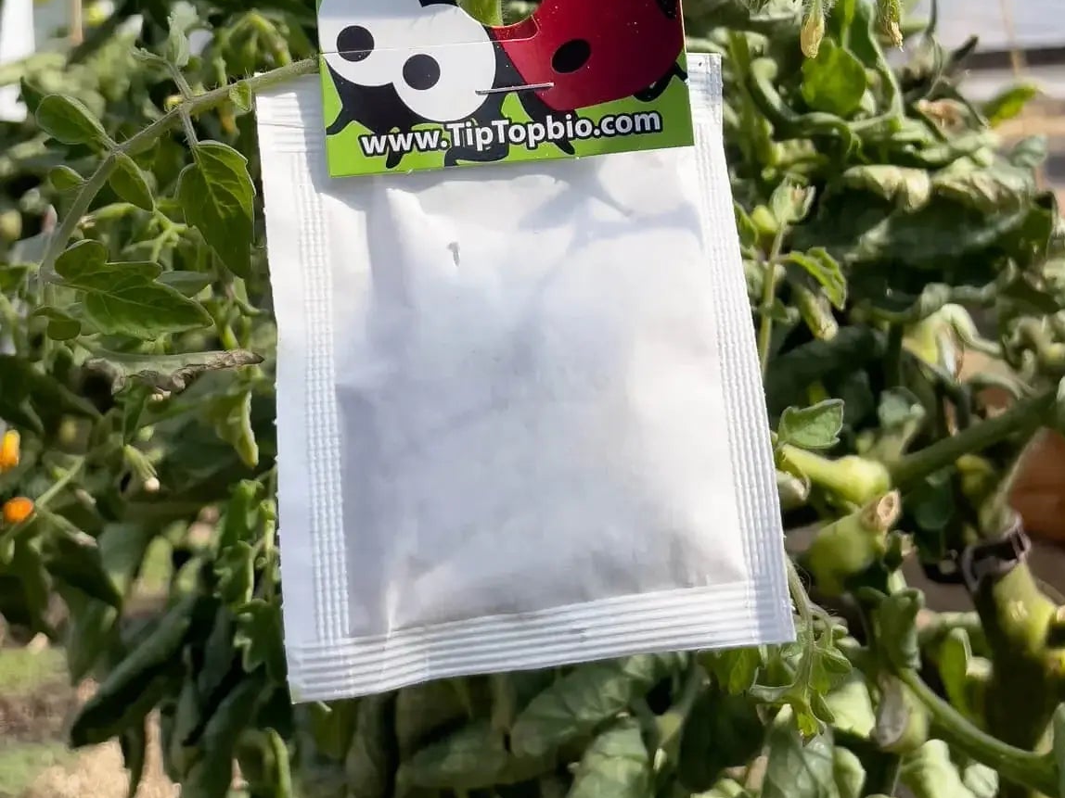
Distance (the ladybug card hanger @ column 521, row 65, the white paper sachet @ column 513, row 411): 0.050 m.
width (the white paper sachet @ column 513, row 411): 0.070 m.
